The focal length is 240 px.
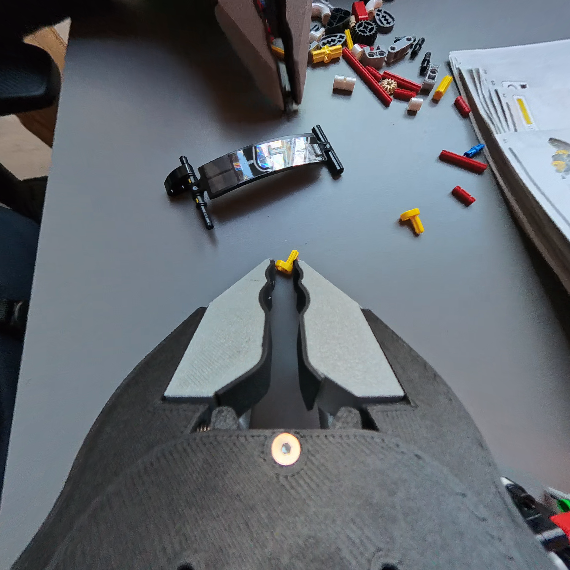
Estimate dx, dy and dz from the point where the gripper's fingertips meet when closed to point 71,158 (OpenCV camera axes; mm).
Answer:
(-161, -81, 28)

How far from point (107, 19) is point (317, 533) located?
14.53 inches

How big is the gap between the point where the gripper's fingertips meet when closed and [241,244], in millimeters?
32

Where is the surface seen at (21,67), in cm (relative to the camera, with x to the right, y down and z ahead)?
(-25.0, -20.6, 22.7)

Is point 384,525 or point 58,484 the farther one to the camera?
point 58,484

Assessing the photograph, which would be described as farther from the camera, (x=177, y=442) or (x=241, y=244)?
(x=241, y=244)

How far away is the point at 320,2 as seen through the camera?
206 mm

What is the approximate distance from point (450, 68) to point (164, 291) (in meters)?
0.28

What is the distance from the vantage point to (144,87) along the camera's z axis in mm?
195

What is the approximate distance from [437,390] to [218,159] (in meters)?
0.16

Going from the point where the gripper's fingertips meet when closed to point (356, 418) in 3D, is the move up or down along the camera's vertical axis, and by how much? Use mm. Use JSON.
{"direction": "down", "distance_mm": 47}

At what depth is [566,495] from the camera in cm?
11.2

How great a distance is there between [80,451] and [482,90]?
0.945ft

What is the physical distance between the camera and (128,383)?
0.07 meters

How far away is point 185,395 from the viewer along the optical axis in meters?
0.06

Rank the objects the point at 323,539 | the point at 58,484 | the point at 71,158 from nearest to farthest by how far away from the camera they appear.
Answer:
1. the point at 323,539
2. the point at 58,484
3. the point at 71,158

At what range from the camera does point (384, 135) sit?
6.98 inches

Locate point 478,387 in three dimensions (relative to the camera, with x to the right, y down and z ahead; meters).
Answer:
(0.109, 0.057, 0.134)

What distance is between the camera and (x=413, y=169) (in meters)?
0.17

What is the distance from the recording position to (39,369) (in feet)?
0.47

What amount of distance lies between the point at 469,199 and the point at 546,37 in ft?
0.57

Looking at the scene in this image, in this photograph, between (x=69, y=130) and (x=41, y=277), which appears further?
(x=69, y=130)

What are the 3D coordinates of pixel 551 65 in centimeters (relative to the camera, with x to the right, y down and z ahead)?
(20.5, -16.9, 18.4)

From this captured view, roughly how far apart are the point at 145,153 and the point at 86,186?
0.160ft

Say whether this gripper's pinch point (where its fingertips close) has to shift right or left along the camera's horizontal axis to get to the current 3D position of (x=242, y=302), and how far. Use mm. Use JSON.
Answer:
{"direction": "left", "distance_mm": 17}

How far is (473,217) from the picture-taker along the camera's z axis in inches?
6.27

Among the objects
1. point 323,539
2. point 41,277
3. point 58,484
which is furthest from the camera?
point 41,277
